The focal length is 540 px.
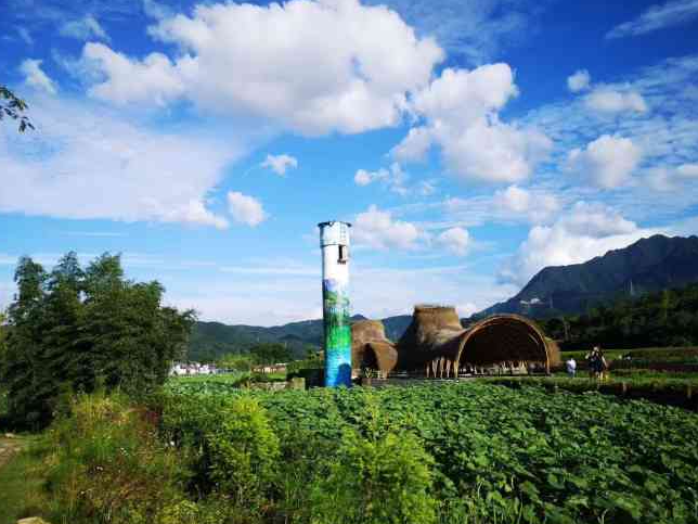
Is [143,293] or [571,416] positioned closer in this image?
[571,416]

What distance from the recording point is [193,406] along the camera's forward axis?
9.24m

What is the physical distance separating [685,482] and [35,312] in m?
19.0

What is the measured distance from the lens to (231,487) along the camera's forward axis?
5.96 metres

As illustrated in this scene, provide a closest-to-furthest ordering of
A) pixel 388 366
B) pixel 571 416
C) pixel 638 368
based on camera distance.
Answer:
pixel 571 416 < pixel 638 368 < pixel 388 366

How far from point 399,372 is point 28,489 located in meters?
25.6

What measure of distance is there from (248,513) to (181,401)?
572 cm

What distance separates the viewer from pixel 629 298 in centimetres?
6541

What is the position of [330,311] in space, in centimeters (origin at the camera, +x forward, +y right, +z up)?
(2073, -72, -191)

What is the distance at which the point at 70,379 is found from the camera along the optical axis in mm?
15658

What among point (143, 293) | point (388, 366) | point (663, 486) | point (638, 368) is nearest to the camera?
point (663, 486)

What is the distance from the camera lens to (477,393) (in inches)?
568

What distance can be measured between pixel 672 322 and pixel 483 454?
45.9 metres

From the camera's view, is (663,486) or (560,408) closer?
(663,486)

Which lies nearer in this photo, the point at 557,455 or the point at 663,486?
the point at 663,486

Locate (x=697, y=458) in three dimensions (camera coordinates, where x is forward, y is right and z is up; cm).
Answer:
(629, 406, -229)

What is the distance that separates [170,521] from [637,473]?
4.63m

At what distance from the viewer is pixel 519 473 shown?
207 inches

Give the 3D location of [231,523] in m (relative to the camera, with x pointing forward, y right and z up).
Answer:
(4.94, -1.07, -2.38)

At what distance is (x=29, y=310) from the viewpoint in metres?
19.6

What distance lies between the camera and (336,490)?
381 centimetres

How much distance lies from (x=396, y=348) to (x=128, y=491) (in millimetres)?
27818

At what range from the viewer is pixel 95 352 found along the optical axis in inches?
602
